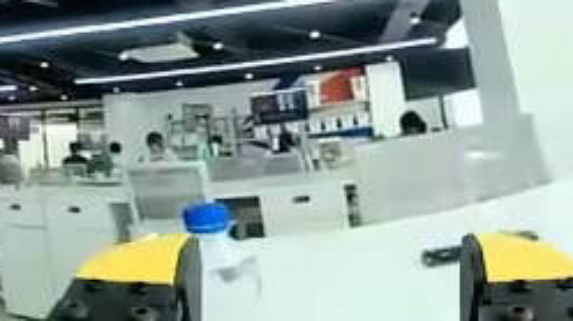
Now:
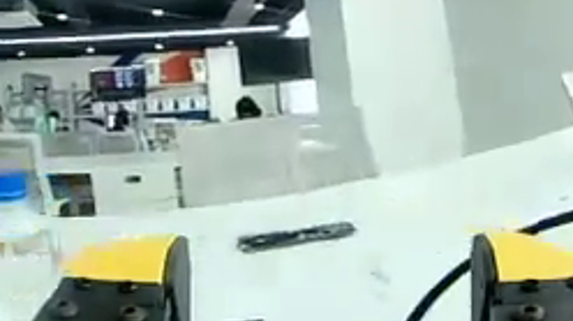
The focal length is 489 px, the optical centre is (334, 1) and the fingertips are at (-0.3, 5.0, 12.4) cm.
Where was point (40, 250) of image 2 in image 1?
[245, 276]
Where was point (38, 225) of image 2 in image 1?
[239, 252]
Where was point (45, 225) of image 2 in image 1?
[246, 252]
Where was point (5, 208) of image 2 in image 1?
[210, 239]
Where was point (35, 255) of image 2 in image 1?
[240, 280]
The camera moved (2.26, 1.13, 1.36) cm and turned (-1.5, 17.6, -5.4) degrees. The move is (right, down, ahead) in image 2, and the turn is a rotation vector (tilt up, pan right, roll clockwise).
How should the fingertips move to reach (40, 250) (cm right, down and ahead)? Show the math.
In image 1: (245, 276)
Lens distortion: too large to triangulate
Depth by eye ≈ 23.9 cm
Right of the camera ≈ -18.6 cm
Down from the camera ≈ 15.8 cm
Offset = (right, down, depth) - fingertips = (-18.6, 15.8, 23.9) - (-0.3, 5.0, 12.4) = (-18.3, 10.8, 11.5) cm
Between the fingers? no
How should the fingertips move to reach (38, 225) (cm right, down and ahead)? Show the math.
In image 1: (239, 252)
Lens distortion: too large to triangulate
Depth by eye ≈ 25.1 cm
Right of the camera ≈ -19.3 cm
Down from the camera ≈ 14.6 cm
Offset = (right, down, depth) - fingertips = (-19.3, 14.6, 25.1) - (-0.3, 5.0, 12.4) = (-19.0, 9.6, 12.7) cm
Between the fingers? no
